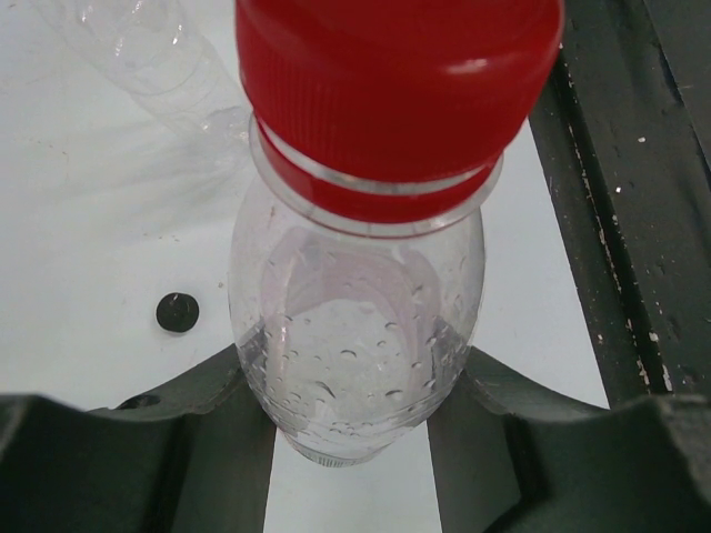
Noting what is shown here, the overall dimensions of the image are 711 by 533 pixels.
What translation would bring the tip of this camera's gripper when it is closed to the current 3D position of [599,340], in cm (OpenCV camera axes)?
(15.3, 2.7, 12.1)

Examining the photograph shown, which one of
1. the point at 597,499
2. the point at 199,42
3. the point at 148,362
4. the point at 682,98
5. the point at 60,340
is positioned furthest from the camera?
the point at 60,340

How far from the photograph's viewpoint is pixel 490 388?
0.084 meters

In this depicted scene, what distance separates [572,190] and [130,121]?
372 millimetres

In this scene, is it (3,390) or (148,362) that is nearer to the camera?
(148,362)

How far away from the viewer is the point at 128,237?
36.2cm

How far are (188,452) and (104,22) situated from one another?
23.8 centimetres

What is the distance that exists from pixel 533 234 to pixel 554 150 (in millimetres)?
63

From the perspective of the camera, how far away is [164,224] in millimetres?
356

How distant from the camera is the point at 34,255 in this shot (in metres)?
0.380

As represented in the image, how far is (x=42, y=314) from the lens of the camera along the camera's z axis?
14.37 inches

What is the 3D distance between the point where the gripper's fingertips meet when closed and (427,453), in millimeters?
168

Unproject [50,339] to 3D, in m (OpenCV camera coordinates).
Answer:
(-0.257, 0.058, 0.358)

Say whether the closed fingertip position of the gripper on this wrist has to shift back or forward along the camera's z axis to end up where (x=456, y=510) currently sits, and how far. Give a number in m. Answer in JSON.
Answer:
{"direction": "back", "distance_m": 0.054}

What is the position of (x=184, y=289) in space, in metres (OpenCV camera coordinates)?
(-0.137, 0.015, 0.339)

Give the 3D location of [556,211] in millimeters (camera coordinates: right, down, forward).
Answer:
(133, -40, 293)

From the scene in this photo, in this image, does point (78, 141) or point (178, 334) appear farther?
point (78, 141)

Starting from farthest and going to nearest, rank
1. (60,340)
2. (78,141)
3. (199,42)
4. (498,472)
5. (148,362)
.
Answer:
(78,141)
(60,340)
(148,362)
(199,42)
(498,472)

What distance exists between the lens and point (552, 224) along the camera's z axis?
29.0 cm

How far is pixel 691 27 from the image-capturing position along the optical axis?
290mm

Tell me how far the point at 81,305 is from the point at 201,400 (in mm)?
346

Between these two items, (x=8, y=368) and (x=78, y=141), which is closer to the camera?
(x=8, y=368)

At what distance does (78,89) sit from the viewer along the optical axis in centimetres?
41.1

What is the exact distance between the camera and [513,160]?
0.998ft

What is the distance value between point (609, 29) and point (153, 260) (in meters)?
0.383

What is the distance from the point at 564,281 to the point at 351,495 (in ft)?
0.645

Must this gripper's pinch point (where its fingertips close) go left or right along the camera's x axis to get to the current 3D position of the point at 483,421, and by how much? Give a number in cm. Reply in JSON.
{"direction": "right", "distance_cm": 2.3}
